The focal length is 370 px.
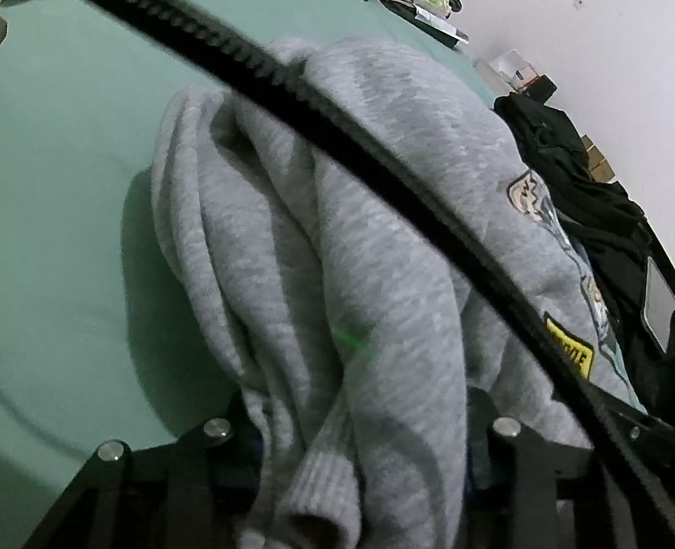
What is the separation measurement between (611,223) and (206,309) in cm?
78.0

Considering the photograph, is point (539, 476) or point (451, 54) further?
point (451, 54)

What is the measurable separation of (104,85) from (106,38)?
0.266ft

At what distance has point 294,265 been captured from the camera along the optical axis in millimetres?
100

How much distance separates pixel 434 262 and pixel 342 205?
2.5cm

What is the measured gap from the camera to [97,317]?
0.456 feet

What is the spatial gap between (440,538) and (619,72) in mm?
2917

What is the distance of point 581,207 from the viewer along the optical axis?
2.007 feet

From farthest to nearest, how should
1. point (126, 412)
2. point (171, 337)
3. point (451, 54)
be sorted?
point (451, 54)
point (171, 337)
point (126, 412)

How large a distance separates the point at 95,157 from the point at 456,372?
214 mm

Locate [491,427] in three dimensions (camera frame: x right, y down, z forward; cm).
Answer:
(3.8, 3.9, 8.1)

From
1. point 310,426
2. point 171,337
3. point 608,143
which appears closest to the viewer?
point 310,426

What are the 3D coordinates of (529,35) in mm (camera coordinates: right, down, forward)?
(1268, -1602, 1847)

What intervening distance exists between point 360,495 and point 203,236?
0.273ft

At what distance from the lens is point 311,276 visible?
0.099 meters

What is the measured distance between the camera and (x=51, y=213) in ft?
0.476

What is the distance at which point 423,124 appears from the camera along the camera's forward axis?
0.108 m

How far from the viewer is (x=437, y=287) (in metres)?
0.080

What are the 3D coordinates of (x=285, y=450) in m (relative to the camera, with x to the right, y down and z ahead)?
(-0.014, 0.045, 0.087)

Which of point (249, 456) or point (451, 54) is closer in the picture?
point (249, 456)

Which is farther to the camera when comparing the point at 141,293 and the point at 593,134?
the point at 593,134

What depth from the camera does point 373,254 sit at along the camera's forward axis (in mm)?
82

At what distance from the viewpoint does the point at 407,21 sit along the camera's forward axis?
3.603 ft
